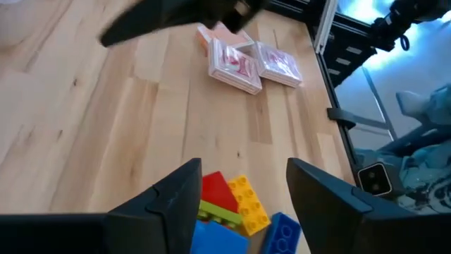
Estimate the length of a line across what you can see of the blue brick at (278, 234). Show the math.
True span ≈ 3.6 cm
Endpoints: (267, 232), (298, 240)
Apparent span = √((298 − 267)² + (240 − 232)²) = 32 px
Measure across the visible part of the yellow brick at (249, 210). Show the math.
True span ≈ 6.2 cm
Endpoints: (235, 178), (259, 230)
Apparent span = √((259 − 235)² + (230 − 178)²) = 57 px
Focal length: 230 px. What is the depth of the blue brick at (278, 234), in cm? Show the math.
Depth = focal length × true span ÷ apparent span = 230 × 3.6 ÷ 32 = 25.9 cm
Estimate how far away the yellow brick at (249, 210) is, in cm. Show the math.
Depth = focal length × true span ÷ apparent span = 230 × 6.2 ÷ 57 = 25.0 cm
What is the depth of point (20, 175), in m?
0.22
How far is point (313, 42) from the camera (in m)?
0.53
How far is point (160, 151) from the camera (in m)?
0.28
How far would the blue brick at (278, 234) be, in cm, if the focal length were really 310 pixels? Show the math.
Depth = focal length × true span ÷ apparent span = 310 × 3.6 ÷ 32 = 34.9 cm
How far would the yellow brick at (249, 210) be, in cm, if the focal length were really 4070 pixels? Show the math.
Depth = focal length × true span ÷ apparent span = 4070 × 6.2 ÷ 57 = 442.7 cm
